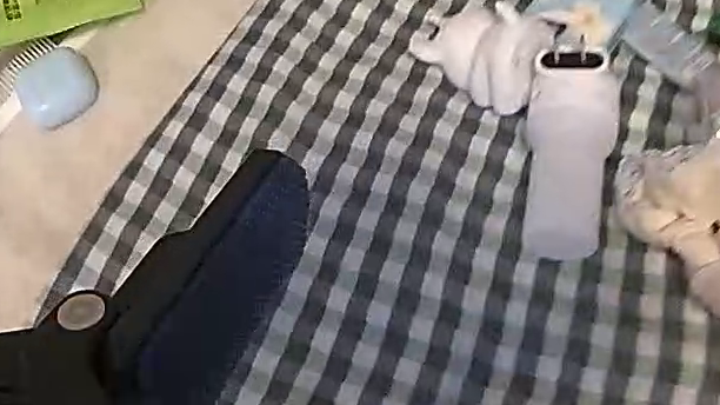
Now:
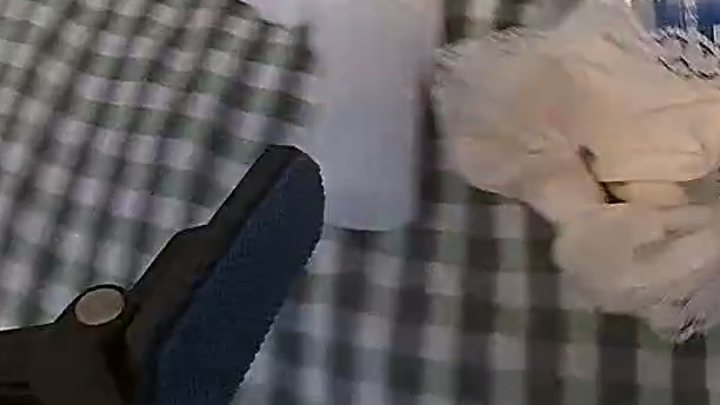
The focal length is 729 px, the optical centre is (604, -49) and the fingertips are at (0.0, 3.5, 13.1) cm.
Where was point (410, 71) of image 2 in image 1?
[601, 160]
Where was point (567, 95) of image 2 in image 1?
[710, 190]
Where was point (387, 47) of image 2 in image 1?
[586, 142]
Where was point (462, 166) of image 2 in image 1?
[633, 225]
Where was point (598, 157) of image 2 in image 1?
out of view
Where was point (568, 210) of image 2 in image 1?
[702, 259]
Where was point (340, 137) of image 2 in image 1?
[547, 197]
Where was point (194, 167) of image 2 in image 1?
[421, 200]
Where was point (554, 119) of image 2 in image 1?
[700, 203]
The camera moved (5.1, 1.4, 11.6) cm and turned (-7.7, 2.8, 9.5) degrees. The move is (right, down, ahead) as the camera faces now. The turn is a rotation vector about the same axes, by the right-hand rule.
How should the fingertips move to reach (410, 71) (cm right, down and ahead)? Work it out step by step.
Match in image 1: (601, 160)
Lens distortion: small
Without the rotation = (601, 160) rotated by (7.7, -2.8, -9.5) degrees = (592, 58)
Disparity in x = 592 − 410 = 182 px
Pixels from centre = 592 − 604 = -12 px
Depth = (focal length × move right − pixels from centre × move ahead) ÷ disparity = (729 × 5.1 − (-12) × 11.6) ÷ 182 = (3717.9 − (-139.2)) ÷ 182 = 3857.1 ÷ 182 = 21.2 cm
Right of the camera ≈ -5.9 cm
Down from the camera ≈ 3.6 cm
Offset = (right, down, depth) − fingertips = (-5.9, 3.6, 21.2) − (0.0, 3.5, 13.1) = (-5.9, 0.1, 8.1) cm
Is that point where the fingertips would close? no
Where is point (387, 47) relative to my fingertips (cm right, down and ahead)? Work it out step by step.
Match in image 1: (586, 142)
Lens distortion: small
Without the rotation = (586, 142) rotated by (7.7, -2.8, -9.5) degrees = (574, 44)
Disparity in x = 574 − 387 = 187 px
Pixels from centre = 574 − 604 = -30 px
Depth = (focal length × move right − pixels from centre × move ahead) ÷ disparity = (729 × 5.1 − (-30) × 11.6) ÷ 187 = (3717.9 − (-348)) ÷ 187 = 4065.9 ÷ 187 = 21.7 cm
Right of the camera ≈ -6.7 cm
Down from the camera ≈ 3.0 cm
Offset = (right, down, depth) − fingertips = (-6.7, 3.0, 21.7) − (0.0, 3.5, 13.1) = (-6.7, -0.5, 8.6) cm
Is that point where the fingertips would close? no
